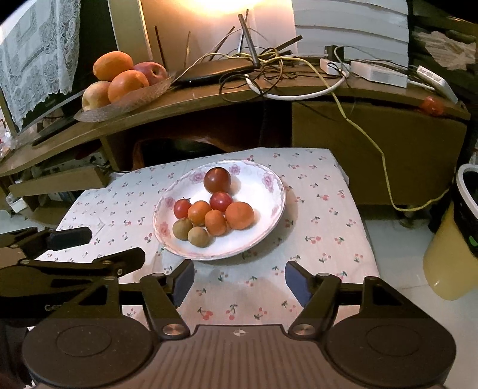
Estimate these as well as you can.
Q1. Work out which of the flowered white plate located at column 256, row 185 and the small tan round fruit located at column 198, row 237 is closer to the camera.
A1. The small tan round fruit.

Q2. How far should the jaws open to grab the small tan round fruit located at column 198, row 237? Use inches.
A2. Roughly 1.1 inches.

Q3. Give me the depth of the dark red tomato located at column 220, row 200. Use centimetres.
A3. Roughly 28.9 centimetres.

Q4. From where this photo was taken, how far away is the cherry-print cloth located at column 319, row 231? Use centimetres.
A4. Roughly 26.4 centimetres.

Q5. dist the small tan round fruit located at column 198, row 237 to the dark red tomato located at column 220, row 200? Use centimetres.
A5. Roughly 5.7 centimetres.

